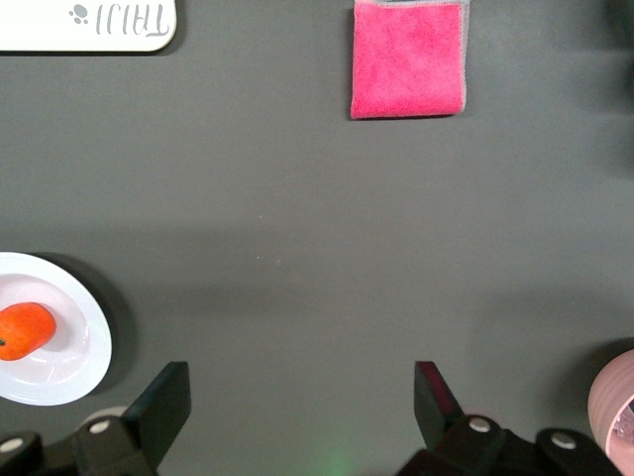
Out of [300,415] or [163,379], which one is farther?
[300,415]

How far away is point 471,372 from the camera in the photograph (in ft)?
1.670

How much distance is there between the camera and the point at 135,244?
18.79 inches

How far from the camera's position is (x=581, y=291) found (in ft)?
1.557

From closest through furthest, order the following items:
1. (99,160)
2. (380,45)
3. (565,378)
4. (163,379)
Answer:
(163,379) < (380,45) < (99,160) < (565,378)

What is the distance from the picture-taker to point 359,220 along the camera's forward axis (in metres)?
0.459

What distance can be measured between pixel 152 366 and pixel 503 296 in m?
0.475

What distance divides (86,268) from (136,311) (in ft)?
0.273

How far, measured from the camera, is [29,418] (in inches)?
21.95

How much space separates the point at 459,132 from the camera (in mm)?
429

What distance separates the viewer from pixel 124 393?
536 millimetres

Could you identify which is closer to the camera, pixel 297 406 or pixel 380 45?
pixel 380 45

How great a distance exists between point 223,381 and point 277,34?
1.441 feet

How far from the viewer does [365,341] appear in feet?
1.645

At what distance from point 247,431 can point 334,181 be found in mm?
376

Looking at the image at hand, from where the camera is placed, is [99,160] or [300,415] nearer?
[99,160]

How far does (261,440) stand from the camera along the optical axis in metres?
0.548

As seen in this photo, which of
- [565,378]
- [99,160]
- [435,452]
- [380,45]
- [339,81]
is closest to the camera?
[435,452]

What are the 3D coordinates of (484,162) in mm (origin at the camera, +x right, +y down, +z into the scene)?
(188, -88, 437)

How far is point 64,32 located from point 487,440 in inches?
20.70

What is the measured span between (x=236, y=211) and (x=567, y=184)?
38.9 centimetres

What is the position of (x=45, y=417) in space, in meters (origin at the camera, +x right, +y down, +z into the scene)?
(-0.402, 0.261, 0.555)

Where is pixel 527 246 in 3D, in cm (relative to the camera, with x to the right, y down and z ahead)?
(25.1, 0.8, 46.2)
